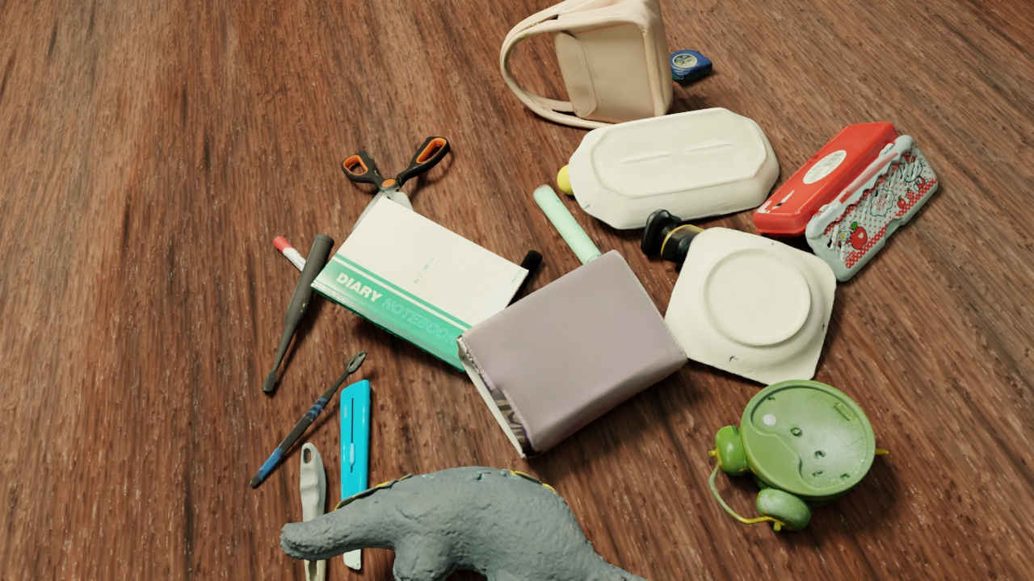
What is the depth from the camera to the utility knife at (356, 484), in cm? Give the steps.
Edges: (355, 382), (354, 569)
Physical size across the line of sight ~ 19.8 cm
Size in the image = sqrt((355 - 354)**2 + (569 - 382)**2) = 187 px
Focal length ~ 740 px
Distance from the camera = focal length * physical size / size in the image = 740 * 19.8 / 187 = 78.4 cm
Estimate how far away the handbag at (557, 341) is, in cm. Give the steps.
Edges: (487, 405), (652, 301)
Physical size across the line of sight ~ 20.4 cm
Size in the image = sqrt((652 - 487)**2 + (405 - 301)**2) = 195 px
Distance from the camera = focal length * physical size / size in the image = 740 * 20.4 / 195 = 77.4 cm
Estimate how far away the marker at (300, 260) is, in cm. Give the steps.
Edges: (272, 244), (333, 242)
Physical size across the line of sight ~ 7.9 cm
Size in the image = sqrt((333 - 272)**2 + (244 - 242)**2) = 61 px
Distance from the camera = focal length * physical size / size in the image = 740 * 7.9 / 61 = 95.8 cm
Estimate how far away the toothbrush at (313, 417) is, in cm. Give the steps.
Edges: (365, 351), (251, 487)
Physical size across the line of sight ~ 19.6 cm
Size in the image = sqrt((365 - 251)**2 + (487 - 351)**2) = 177 px
Distance from the camera = focal length * physical size / size in the image = 740 * 19.6 / 177 = 81.9 cm
